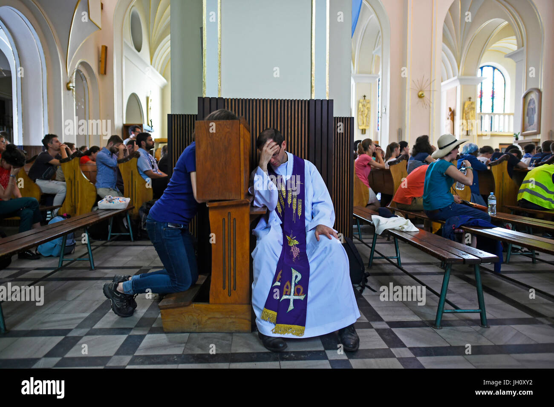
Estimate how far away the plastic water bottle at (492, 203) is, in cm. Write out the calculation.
Opposite edges: (492, 192), (492, 215)
Physical size ≈ 28.2 cm
Size in pixels = 215 − 192 = 23 px
Focal length ≈ 400 px
Depth = focal length × physical size ÷ size in pixels = 400 × 28.2 ÷ 23 = 490.4 cm
